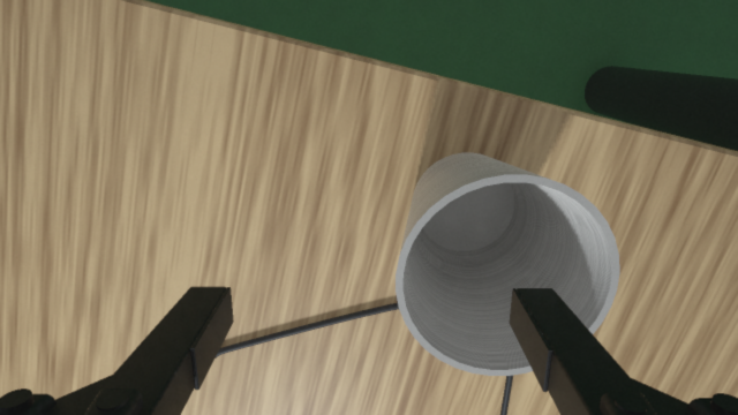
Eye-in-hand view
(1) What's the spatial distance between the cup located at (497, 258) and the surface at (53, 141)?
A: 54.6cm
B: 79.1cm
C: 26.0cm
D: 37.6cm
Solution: C
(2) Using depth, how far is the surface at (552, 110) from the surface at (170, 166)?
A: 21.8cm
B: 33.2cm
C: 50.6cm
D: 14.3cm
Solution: A
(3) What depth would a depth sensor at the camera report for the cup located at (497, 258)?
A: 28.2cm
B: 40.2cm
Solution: A
